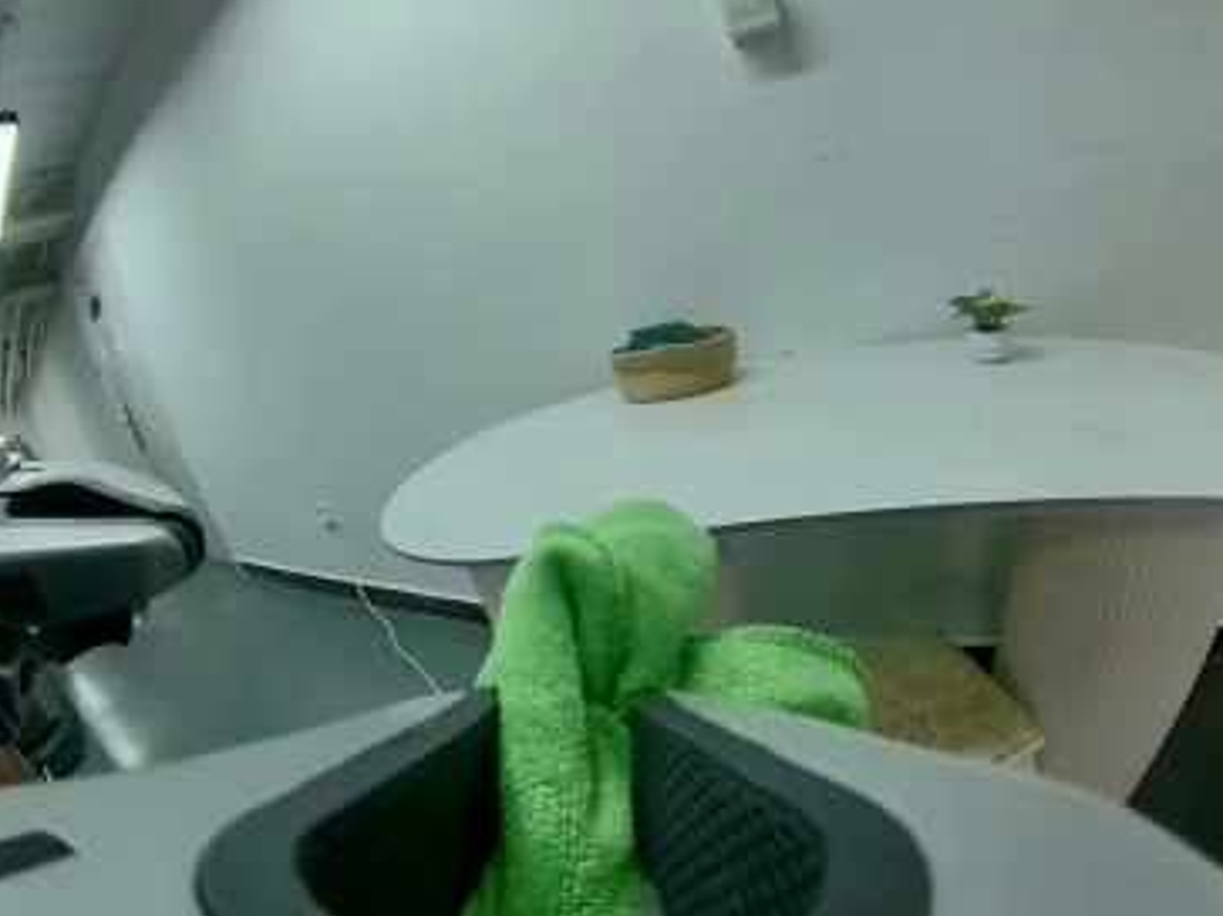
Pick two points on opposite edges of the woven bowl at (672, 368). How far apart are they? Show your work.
Actual size: about 19.9 cm
Edge pixels: (618, 383), (736, 354)
Size in pixels = sqrt((736 - 618)^2 + (383 - 354)^2) = 122 px
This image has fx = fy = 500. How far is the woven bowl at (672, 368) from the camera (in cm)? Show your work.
Distance from the camera = focal length * actual size / size in pixels = 500 * 19.9 / 122 = 81.6 cm
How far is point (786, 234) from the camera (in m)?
0.780
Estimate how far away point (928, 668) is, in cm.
54.1
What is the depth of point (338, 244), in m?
1.283
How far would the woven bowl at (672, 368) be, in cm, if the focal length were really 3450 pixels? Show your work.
Distance from the camera = focal length * actual size / size in pixels = 3450 * 19.9 / 122 = 562.7 cm
